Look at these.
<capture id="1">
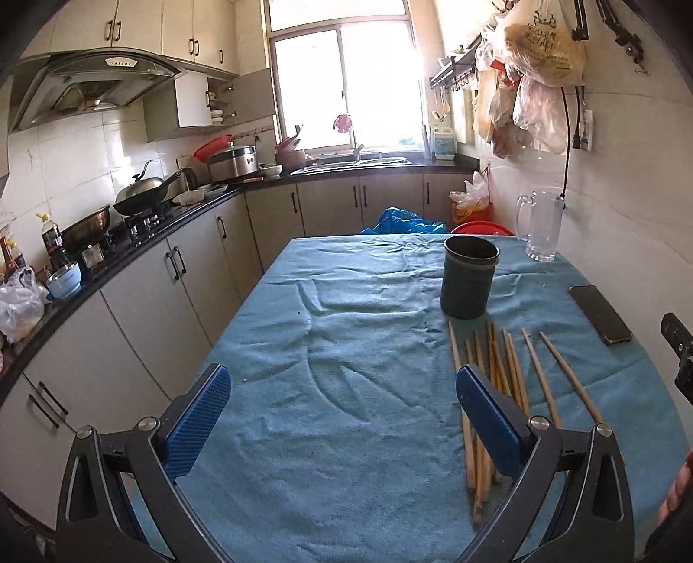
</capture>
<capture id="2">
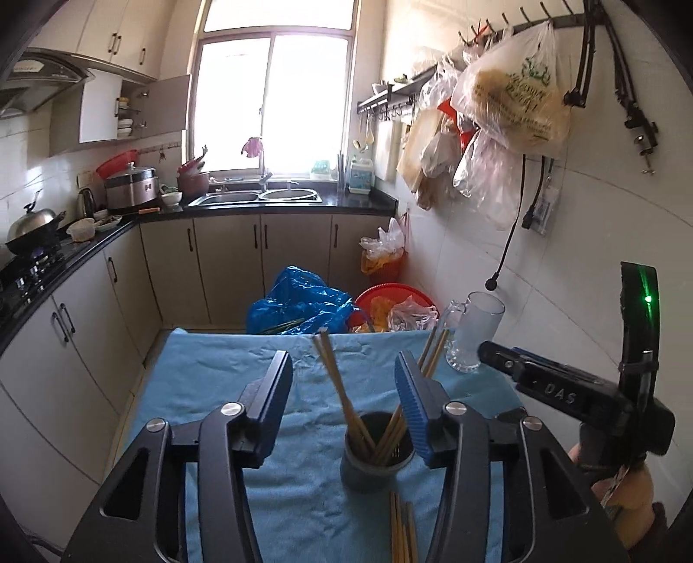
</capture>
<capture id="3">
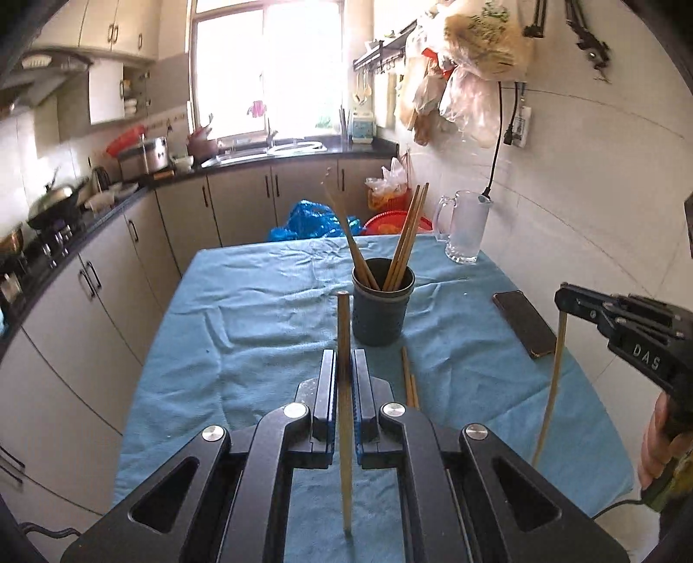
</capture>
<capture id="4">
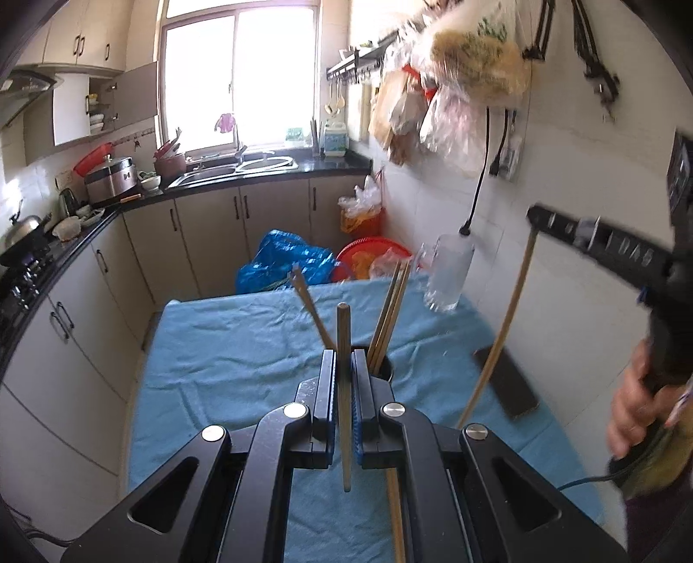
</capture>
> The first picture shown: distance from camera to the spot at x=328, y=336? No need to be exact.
364 millimetres.
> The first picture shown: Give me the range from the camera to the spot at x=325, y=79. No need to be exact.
1603 millimetres.
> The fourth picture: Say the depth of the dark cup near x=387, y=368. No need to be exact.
329 millimetres.
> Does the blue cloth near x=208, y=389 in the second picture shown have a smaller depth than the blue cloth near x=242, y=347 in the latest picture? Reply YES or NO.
YES.
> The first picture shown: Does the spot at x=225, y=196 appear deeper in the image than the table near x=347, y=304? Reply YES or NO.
YES.
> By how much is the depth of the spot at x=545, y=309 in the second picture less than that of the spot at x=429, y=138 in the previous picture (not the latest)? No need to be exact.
460 millimetres.
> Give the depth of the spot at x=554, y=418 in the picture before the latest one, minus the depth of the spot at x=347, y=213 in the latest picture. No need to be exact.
-991 millimetres.
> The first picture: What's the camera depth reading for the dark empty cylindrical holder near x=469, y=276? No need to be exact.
327 millimetres.
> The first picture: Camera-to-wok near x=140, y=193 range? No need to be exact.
895 millimetres.
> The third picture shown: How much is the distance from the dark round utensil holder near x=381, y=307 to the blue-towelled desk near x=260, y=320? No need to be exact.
201 millimetres.
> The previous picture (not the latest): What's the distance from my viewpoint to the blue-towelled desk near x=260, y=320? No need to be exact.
411 millimetres.
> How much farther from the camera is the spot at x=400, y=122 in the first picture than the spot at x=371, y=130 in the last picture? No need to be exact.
679 millimetres.
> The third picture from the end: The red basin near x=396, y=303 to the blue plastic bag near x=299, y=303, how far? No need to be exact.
366 millimetres.
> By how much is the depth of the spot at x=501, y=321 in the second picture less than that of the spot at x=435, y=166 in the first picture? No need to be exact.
677 millimetres.
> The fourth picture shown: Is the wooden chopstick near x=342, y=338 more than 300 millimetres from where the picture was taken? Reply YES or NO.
NO.
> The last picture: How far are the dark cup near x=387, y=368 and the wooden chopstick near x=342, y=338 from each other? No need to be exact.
232 millimetres.
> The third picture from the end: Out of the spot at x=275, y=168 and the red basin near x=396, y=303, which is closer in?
The red basin near x=396, y=303.
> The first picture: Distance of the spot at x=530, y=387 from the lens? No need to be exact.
242 millimetres.
